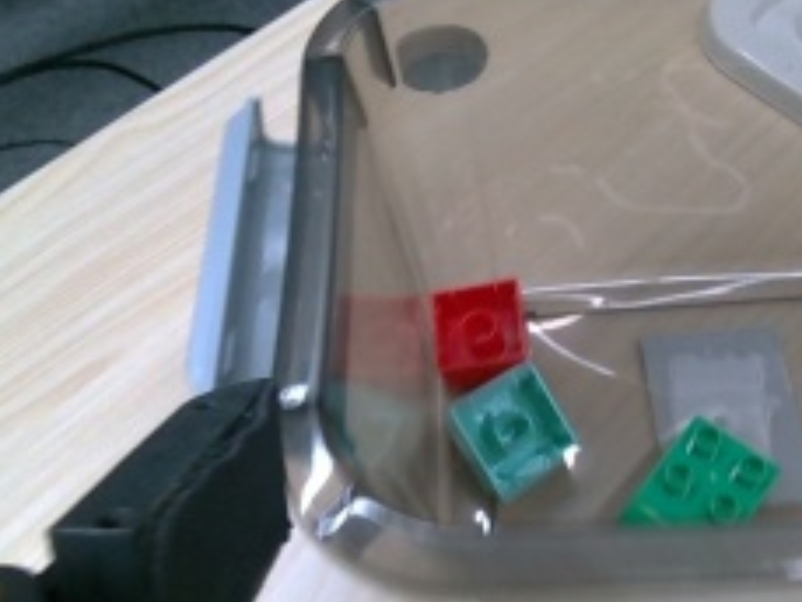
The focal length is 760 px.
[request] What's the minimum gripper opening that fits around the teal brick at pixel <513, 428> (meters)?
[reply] Around 0.034 meters, I'd say.
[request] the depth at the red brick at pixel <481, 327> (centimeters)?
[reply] Depth: 27.1 centimeters.
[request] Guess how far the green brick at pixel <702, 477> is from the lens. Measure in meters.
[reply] Its depth is about 0.239 meters.
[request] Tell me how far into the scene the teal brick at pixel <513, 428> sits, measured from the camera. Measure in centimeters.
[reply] 25.6 centimeters, roughly.
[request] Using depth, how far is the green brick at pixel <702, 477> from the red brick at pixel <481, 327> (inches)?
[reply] It's about 3.6 inches.
